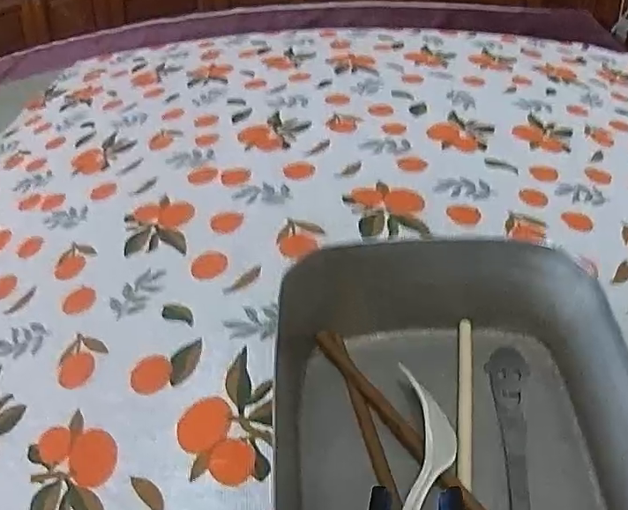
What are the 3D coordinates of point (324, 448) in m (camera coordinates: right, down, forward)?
(0.003, 0.075, 0.203)

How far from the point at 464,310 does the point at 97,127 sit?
0.377 meters

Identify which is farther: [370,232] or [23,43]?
[23,43]

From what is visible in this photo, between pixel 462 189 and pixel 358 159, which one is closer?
pixel 462 189

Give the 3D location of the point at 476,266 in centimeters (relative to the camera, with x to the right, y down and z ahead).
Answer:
(6.7, 0.4, 21.8)

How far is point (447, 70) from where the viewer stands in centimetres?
49.7

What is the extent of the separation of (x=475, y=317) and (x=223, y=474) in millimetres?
129

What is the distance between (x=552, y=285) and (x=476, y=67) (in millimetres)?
360

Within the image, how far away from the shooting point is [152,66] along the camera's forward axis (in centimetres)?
56.7

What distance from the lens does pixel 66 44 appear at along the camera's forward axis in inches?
44.92

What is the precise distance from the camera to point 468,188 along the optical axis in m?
0.337

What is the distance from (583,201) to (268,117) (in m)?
0.246

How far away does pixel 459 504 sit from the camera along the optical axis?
10.1cm

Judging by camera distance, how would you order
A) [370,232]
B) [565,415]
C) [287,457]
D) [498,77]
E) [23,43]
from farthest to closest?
[23,43], [498,77], [370,232], [565,415], [287,457]

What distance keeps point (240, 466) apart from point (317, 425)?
0.036 metres

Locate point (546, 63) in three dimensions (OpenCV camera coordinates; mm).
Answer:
(235, -217, 523)

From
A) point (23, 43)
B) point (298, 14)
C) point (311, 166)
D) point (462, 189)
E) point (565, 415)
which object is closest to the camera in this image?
point (565, 415)

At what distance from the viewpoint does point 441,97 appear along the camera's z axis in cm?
44.6

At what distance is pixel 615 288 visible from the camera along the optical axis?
26.2 centimetres

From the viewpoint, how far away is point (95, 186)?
1.238 ft

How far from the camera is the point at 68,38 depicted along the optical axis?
3.985 ft

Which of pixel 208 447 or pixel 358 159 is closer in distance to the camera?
pixel 208 447

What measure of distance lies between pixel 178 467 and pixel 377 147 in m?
0.259
